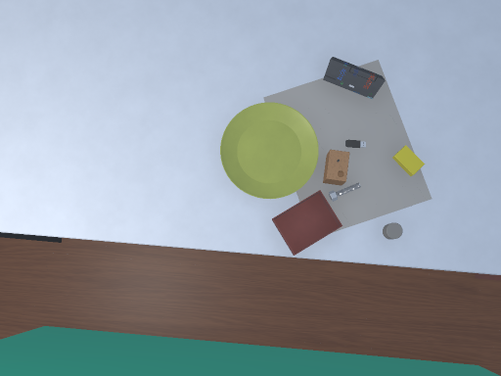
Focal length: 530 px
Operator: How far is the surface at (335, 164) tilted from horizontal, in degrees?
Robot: Around 2°
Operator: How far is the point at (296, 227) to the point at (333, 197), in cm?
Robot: Around 10.0 centimetres
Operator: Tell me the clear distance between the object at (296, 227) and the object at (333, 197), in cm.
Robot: Around 1.3 centimetres
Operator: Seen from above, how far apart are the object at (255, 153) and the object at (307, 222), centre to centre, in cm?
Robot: Around 17.1 centimetres
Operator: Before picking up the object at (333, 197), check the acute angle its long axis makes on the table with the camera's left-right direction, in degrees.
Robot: Around 22°
